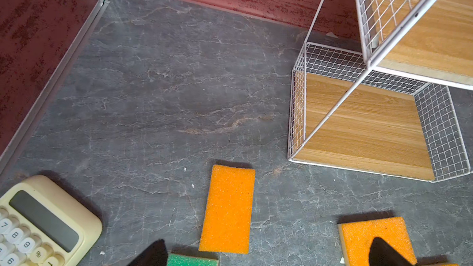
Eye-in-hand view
To pass between the orange sponge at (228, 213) and the cream calculator without going around either, which side of the orange sponge should the fingers skim past, left or right? Answer: Left.
Scanning the picture left to right like English text, which would you reach first, the cream calculator or the orange sponge? Answer: The cream calculator.
